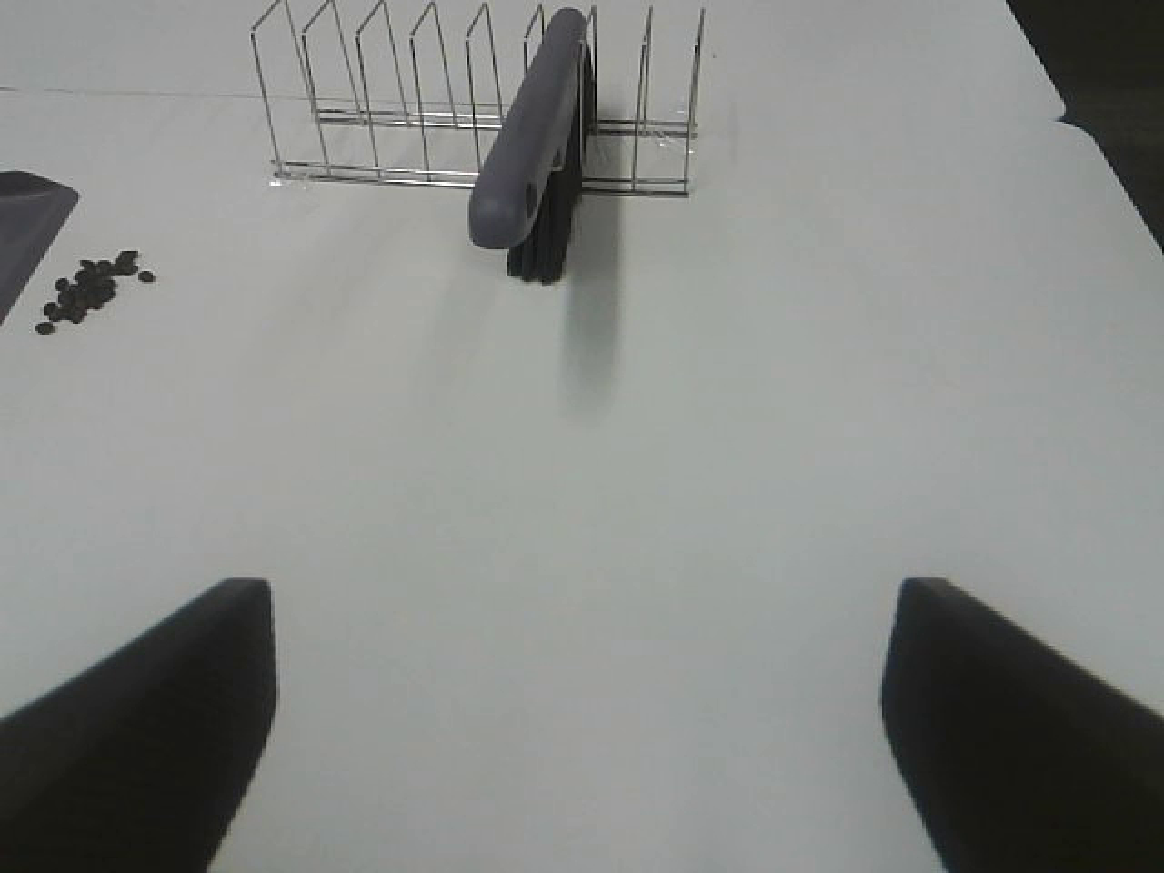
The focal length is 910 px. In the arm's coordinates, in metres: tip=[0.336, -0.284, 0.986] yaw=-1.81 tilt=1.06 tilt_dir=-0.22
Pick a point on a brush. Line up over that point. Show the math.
Brush: pixel (537, 137)
Spot straight below the gripper: below the image
Error right in the image ≈ -0.020 m
Error up in the image ≈ 0.346 m
Image right, in the arm's axes = (cos(yaw), sin(yaw)) = (cos(-1.81), sin(-1.81)) = (-0.237, -0.972)
Image up, in the arm's axes = (-sin(yaw), cos(yaw)) = (0.972, -0.237)
Move = error right · image right + error up · image up = -0.020 · (-0.237, -0.972) + 0.346 · (0.972, -0.237) = (0.341, -0.063) m
New position = tip + move = (0.336, -0.284) + (0.341, -0.063) = (0.677, -0.347) m
Distance to move = √(0.341² + (-0.063)²) = 0.347 m
Lined up before the move (within 0.02 m)? 0.347 ≥ 0.02, so no
